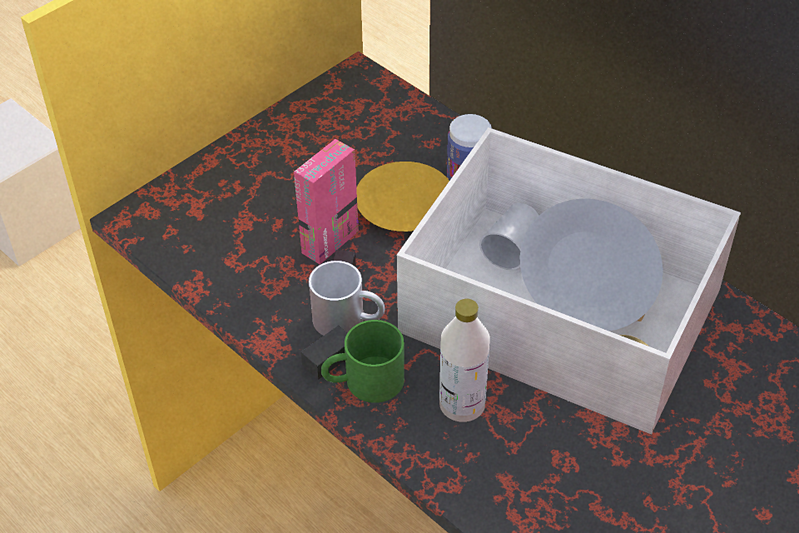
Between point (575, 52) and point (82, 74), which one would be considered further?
point (575, 52)

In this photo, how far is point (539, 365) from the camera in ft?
5.802

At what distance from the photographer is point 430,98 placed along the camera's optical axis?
2240mm

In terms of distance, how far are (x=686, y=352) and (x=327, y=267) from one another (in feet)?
1.755

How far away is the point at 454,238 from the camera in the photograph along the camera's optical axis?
1.951 metres

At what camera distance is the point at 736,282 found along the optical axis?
225.2 cm

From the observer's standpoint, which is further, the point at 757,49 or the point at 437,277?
the point at 757,49

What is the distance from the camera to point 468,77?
8.182 feet

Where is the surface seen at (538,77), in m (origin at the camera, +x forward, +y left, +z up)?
(2.339, -0.258, 0.352)

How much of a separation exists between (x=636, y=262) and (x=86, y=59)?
2.836 feet

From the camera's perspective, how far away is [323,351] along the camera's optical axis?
5.953 ft

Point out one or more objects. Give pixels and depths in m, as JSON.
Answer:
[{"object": "box", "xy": [327, 201], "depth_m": 1.898}, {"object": "plate", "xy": [592, 263], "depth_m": 1.843}]

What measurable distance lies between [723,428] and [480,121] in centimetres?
61.9

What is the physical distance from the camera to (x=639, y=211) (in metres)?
1.887

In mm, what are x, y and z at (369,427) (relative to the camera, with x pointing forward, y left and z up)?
(1765, 41, -226)

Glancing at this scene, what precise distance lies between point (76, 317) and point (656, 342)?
158.9 cm

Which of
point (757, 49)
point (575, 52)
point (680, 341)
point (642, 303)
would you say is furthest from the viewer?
point (575, 52)

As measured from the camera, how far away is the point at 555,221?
1.854m
